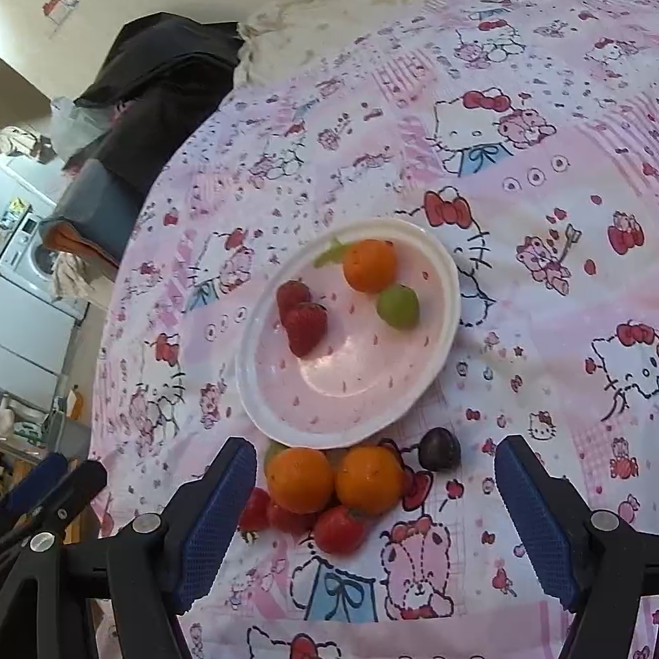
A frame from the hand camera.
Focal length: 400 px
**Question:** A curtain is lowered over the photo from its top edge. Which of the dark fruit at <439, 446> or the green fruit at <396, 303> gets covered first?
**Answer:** the green fruit

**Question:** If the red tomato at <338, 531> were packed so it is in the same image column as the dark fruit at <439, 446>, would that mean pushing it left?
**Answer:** no

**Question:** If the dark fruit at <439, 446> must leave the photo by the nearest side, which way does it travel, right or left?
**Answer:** right

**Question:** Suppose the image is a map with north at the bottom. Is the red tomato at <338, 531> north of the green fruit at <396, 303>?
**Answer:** yes

